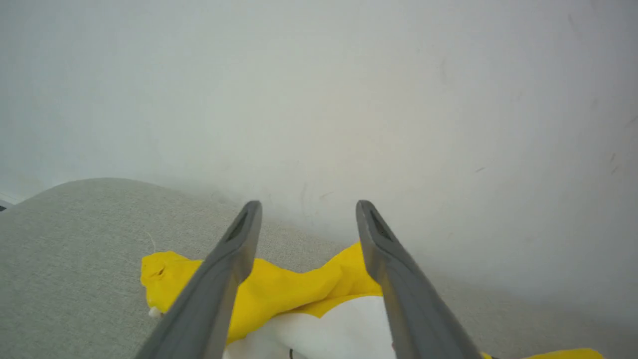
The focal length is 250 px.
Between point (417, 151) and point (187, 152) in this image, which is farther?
point (187, 152)

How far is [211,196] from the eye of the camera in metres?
0.465

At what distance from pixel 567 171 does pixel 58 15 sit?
2.611 ft

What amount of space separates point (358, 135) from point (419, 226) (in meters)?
0.190

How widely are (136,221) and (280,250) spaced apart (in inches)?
6.46

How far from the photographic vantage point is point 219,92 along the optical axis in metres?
0.373

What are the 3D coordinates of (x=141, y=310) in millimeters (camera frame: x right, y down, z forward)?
(-137, 107, 187)

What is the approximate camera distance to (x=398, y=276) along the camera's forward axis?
0.071 metres

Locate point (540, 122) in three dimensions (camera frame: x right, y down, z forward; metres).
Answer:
(0.292, -0.067, 0.314)

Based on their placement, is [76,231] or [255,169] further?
[255,169]

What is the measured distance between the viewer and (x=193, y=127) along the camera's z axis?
40.8 cm

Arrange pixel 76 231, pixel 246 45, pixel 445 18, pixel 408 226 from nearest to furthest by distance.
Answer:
pixel 76 231, pixel 445 18, pixel 246 45, pixel 408 226

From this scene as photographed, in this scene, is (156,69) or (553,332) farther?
(156,69)

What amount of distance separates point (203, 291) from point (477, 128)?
0.376 meters

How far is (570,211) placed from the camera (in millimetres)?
359

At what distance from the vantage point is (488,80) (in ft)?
0.999

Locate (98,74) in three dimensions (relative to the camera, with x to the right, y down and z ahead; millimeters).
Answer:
(-360, -163, 392)

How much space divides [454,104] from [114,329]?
415mm

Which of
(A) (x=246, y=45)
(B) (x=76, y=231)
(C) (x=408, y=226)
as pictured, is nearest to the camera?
(B) (x=76, y=231)

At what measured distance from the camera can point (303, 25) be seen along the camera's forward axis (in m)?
0.315

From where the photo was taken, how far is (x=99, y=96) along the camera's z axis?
1.346ft

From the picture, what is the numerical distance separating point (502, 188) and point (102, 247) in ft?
1.645

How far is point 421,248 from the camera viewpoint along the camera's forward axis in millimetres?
437
